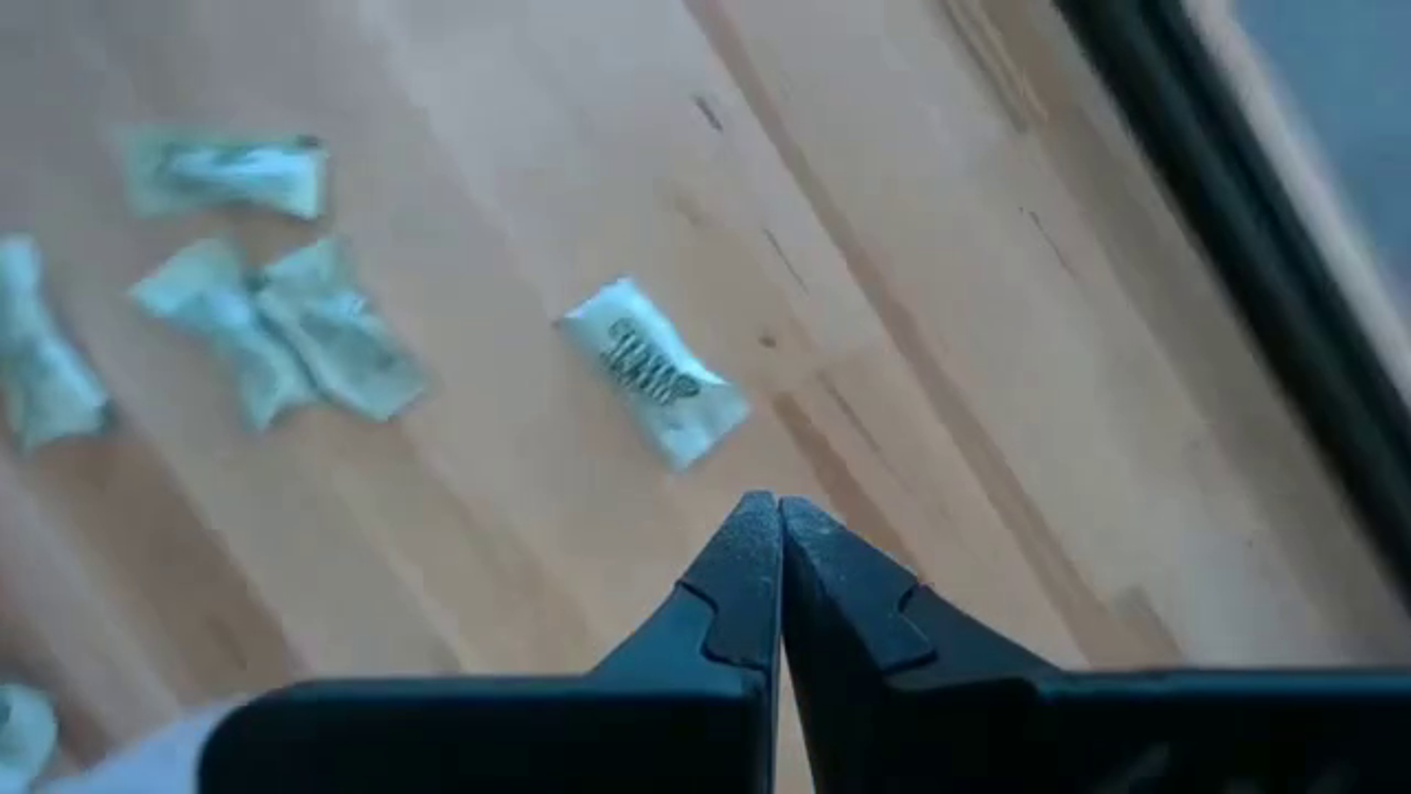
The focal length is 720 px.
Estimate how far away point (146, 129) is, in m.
0.23
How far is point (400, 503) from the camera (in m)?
0.23
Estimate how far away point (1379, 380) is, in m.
0.22
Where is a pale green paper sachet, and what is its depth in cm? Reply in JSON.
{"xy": [192, 294], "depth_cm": 22.2}
